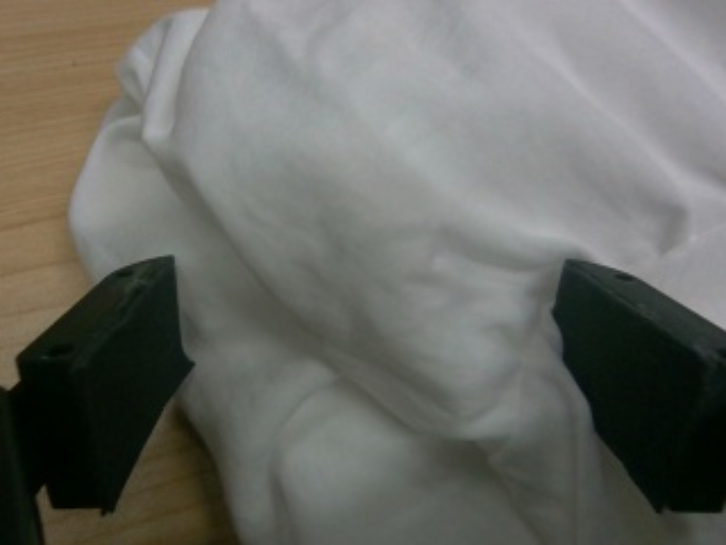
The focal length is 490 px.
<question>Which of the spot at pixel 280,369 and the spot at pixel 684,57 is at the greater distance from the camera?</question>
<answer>spot at pixel 684,57</answer>
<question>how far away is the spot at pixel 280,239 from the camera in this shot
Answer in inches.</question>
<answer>3.7</answer>
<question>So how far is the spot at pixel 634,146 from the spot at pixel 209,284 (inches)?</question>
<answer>4.1</answer>
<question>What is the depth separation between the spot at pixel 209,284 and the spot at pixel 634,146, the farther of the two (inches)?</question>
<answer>1.2</answer>
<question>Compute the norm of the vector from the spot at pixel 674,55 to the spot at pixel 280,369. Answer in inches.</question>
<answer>6.0</answer>
